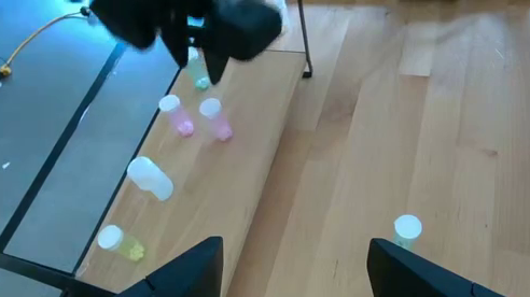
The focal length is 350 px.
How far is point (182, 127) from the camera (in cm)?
47.4
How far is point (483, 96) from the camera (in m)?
0.475
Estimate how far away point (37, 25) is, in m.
2.425
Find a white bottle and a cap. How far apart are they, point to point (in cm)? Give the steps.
White bottle: pixel (145, 173), depth: about 41.0 cm
Cap: pixel (112, 232), depth: about 37.9 cm
Offset across the image: about 7.2 cm
Depth offset = 41.0 - 37.9 = 3.1 cm
Total distance = sqrt(offset across the image^2 + depth offset^2) = sqrt(7.2^2 + 3.1^2) = 7.8 cm
